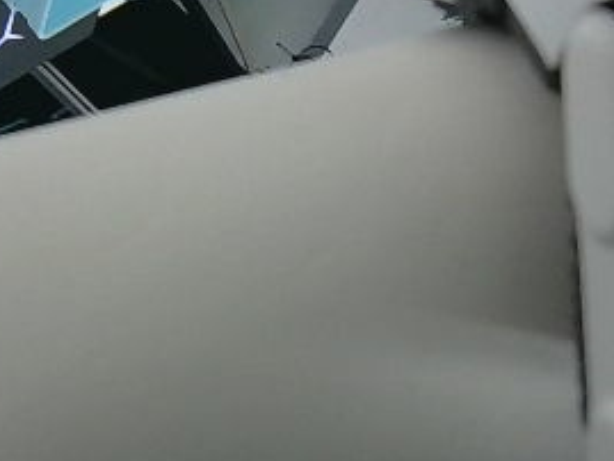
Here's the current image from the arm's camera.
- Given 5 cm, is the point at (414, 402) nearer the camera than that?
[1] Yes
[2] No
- [2]
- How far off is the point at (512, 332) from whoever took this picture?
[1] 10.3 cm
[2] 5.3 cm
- [1]
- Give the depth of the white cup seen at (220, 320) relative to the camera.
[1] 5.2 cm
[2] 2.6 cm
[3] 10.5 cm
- [3]
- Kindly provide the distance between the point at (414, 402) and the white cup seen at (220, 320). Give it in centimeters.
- 2.1 cm
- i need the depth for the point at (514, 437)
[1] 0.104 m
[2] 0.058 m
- [1]
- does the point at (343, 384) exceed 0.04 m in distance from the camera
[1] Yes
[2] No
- [1]
